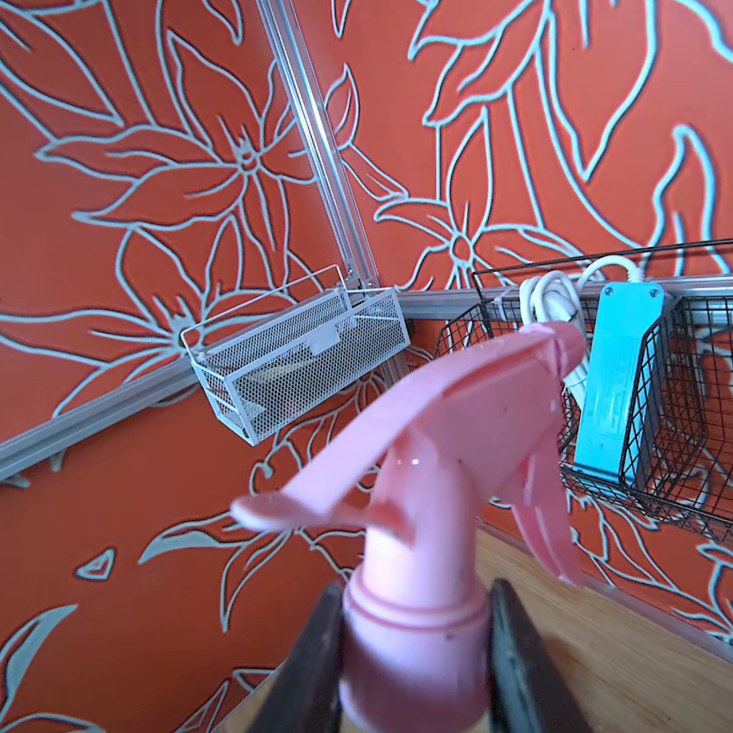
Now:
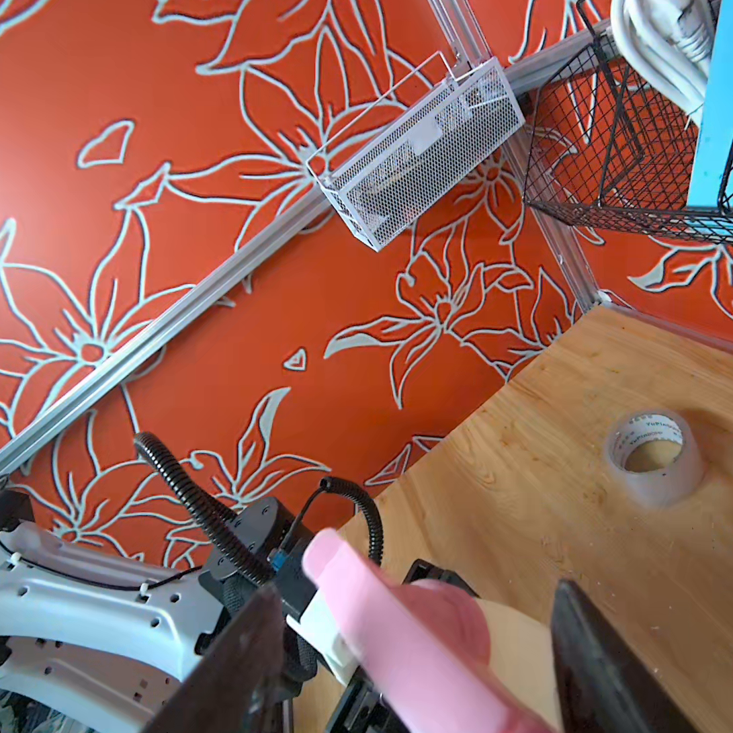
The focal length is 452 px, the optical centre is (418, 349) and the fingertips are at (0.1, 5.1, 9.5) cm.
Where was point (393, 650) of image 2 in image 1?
out of view
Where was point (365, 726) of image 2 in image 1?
out of view
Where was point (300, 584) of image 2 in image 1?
out of view
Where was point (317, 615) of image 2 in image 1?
out of view
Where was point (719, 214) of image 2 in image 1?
[619, 487]
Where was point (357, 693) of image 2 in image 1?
out of view
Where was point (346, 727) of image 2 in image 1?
out of view
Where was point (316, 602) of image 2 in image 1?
out of view
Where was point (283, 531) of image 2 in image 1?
out of view
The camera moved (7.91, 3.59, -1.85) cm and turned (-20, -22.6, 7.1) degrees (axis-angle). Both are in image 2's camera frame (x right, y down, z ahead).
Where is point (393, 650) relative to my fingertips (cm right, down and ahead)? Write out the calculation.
Same point in image 1: out of view, so can't triangulate
Depth by eye ≈ 10.0 cm
Right of the camera ≈ -0.6 cm
Down from the camera ≈ 6.2 cm
From the fingertips = (right, down, depth) - fingertips = (-0.6, 6.2, 10.0) - (0.1, 5.1, 9.5) = (-0.7, 1.1, 0.5) cm
Between the fingers? maybe
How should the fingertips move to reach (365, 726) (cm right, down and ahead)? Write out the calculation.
Same point in image 1: out of view, so can't triangulate
Depth by eye ≈ 23.9 cm
Right of the camera ≈ -2.8 cm
Down from the camera ≈ 18.7 cm
From the fingertips = (right, down, depth) - fingertips = (-2.8, 18.7, 23.9) - (0.1, 5.1, 9.5) = (-2.9, 13.6, 14.4) cm
Between the fingers? no
